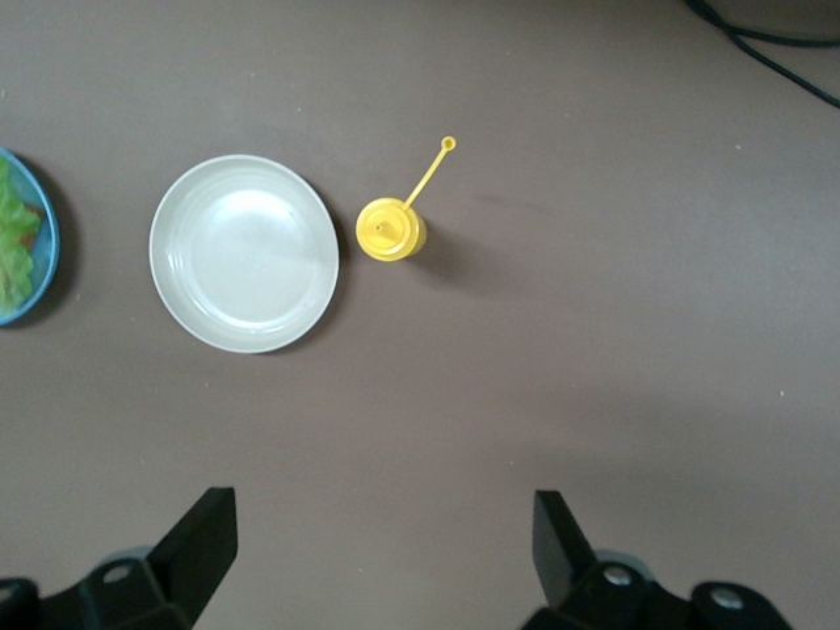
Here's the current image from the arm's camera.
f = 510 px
Give three numbers, x, y, z, in inches: the position of the lettuce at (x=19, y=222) relative to the camera, with axes x right, y down, z forward. (-16.5, -3.9, 20.5)
